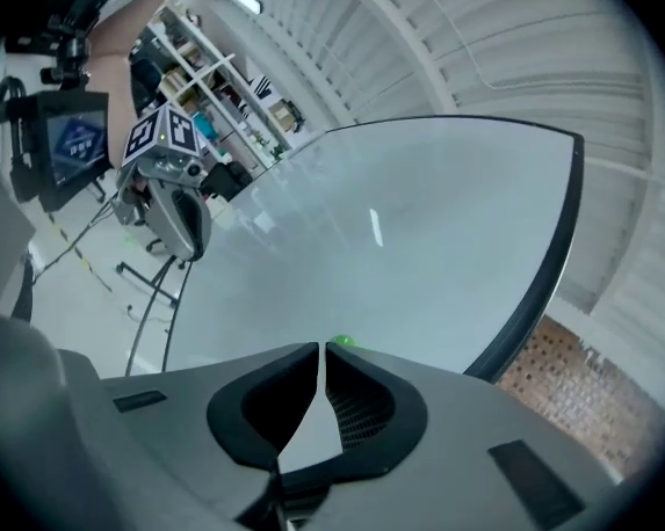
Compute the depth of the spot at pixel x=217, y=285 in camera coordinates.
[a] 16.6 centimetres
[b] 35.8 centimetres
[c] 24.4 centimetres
[b]
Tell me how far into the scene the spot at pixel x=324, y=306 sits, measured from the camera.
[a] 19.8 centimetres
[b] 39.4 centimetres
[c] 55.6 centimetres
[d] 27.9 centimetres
[a]
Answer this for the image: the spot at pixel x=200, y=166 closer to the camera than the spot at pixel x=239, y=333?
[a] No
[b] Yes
[b]
